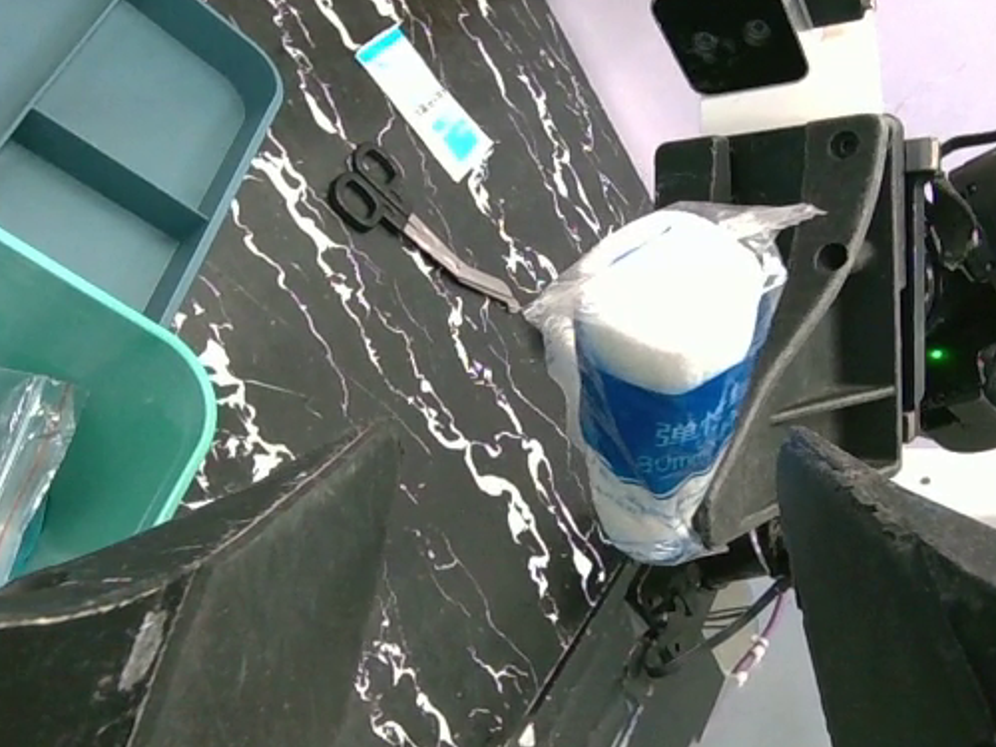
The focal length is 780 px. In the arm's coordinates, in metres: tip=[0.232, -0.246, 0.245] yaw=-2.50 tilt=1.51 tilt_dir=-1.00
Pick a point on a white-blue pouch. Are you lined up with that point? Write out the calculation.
White-blue pouch: pixel (654, 325)
Going straight down, the gripper lands at: (583, 445)
Error right in the image ≈ -0.021 m, ignoring height (the point only appears right of the landing spot because of the viewpoint)
Error up in the image ≈ 0.002 m
Image right, in the arm's axes = (cos(yaw), sin(yaw)) = (cos(-2.50), sin(-2.50)) = (-0.801, -0.598)
Image up, in the arm's axes = (-sin(yaw), cos(yaw)) = (0.598, -0.801)
Move = error right × image right + error up × image up = -0.021 × (-0.801, -0.598) + 0.002 × (0.598, -0.801) = (0.018, 0.011) m
Goal = tip + move = (0.232, -0.246) + (0.018, 0.011) = (0.250, -0.235) m
Distance to move = √(0.018² + 0.011²) = 0.021 m
Lined up (within 0.02 m)? 0.021 ≥ 0.02, so no
